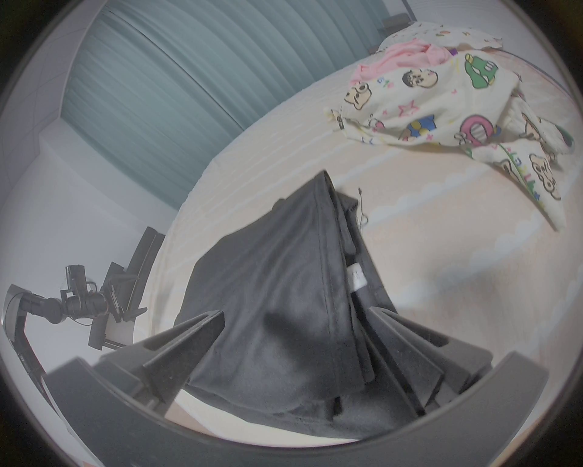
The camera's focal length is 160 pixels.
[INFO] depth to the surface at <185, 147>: 53.2 inches
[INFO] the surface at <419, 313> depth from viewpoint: 3.2 inches
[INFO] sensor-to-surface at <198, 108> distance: 41.8 inches
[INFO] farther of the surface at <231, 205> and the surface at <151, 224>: the surface at <151, 224>
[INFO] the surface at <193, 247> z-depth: 14.9 inches
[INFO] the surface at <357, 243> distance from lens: 5.3 inches
